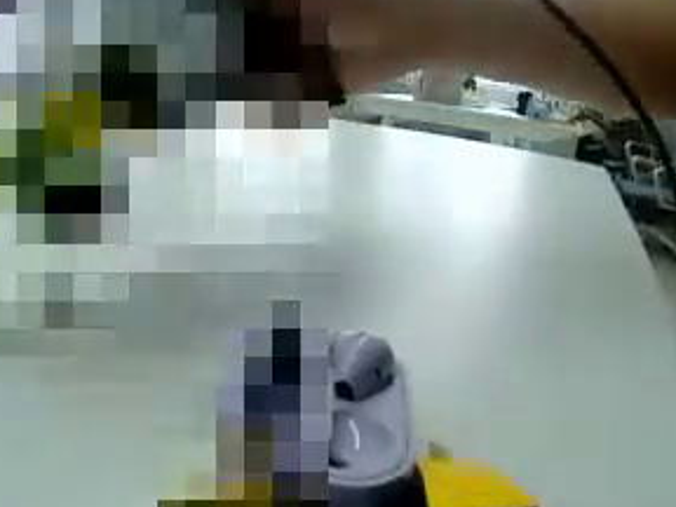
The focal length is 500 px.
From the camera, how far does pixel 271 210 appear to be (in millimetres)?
338

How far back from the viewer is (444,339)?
0.642ft

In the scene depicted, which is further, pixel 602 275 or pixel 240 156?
pixel 240 156

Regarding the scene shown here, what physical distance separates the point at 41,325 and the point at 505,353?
0.18 metres

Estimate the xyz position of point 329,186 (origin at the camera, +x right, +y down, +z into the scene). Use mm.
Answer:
(-7, -56, 418)

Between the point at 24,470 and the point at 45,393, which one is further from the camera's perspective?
the point at 45,393

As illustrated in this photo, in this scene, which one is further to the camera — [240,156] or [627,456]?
[240,156]

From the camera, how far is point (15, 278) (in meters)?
0.20

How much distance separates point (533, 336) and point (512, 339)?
0.035 feet

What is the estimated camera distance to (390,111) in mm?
2438

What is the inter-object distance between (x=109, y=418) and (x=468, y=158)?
1.956 ft

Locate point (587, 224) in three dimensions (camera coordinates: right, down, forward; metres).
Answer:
(0.215, -0.023, 0.389)

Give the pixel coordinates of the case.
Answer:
(353, 411)

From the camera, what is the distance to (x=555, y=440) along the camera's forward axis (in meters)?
0.14

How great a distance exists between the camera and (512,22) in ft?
0.82

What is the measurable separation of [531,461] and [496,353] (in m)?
0.06

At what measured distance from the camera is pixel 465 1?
0.25 m

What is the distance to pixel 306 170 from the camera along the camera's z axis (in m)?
0.47
